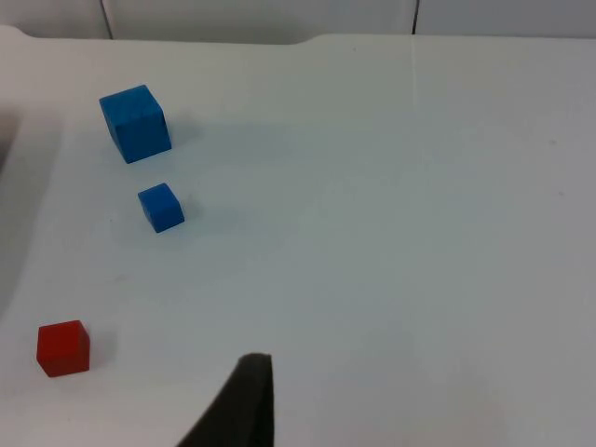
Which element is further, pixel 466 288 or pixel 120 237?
pixel 120 237

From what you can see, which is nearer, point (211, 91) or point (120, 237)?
point (120, 237)

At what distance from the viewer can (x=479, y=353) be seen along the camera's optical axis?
1.432 ft

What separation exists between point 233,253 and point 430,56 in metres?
0.38

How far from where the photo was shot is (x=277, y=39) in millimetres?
764

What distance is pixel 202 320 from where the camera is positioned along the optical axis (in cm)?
45.9

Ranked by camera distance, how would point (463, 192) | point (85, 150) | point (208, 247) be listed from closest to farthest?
point (208, 247)
point (463, 192)
point (85, 150)

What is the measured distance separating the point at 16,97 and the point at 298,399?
0.50 m

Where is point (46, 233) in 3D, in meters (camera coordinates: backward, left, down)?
(-0.524, 0.229, -0.006)

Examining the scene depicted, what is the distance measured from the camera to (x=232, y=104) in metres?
0.65

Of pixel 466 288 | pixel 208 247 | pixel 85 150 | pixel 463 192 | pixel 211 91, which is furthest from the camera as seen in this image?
pixel 211 91

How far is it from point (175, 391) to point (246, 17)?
1.686ft

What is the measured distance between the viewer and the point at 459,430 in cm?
39.8

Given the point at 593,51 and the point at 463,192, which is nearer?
the point at 463,192

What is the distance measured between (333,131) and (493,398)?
32.3 cm

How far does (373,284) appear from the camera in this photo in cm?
48.0

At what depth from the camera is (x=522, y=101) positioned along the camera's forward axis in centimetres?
64.3

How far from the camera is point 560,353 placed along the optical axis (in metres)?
0.44

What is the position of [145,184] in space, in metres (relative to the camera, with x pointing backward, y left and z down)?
(-0.564, 0.150, -0.054)

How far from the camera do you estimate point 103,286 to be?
19.04 inches

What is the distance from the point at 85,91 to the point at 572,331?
0.57 meters

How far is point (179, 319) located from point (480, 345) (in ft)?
0.78

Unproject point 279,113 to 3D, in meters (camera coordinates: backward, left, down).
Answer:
(-0.636, 0.019, -0.142)
